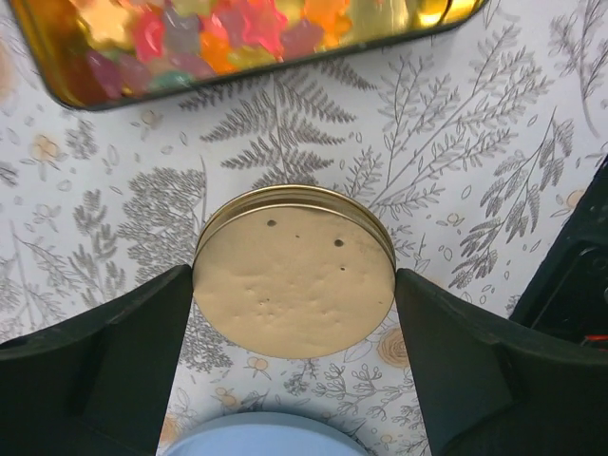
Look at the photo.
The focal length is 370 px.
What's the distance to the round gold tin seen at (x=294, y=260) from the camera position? 5.6 in
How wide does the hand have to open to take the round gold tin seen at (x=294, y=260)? 3.1 in
